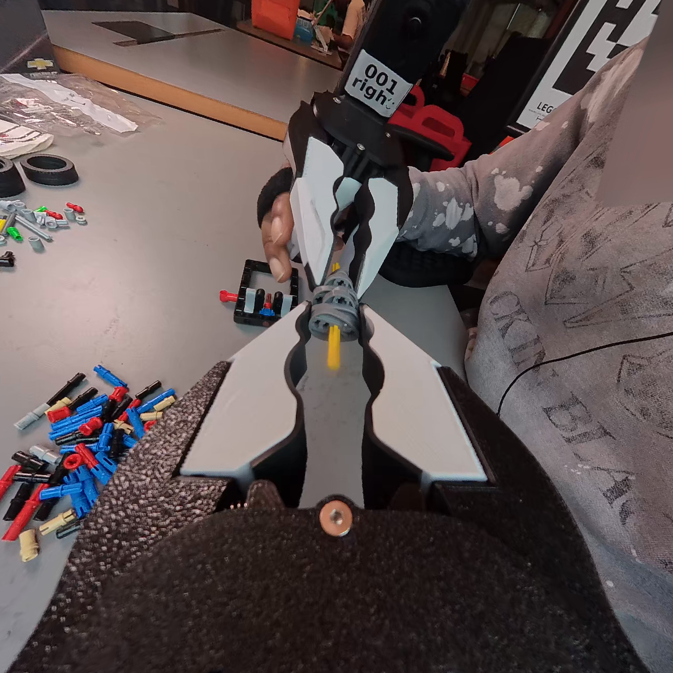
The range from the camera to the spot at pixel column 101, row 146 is 37.6 cm.
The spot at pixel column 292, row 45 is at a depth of 197.6 cm.
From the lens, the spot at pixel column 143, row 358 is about 20.7 cm away.
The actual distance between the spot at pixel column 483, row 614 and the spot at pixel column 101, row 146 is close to 55.6 cm.
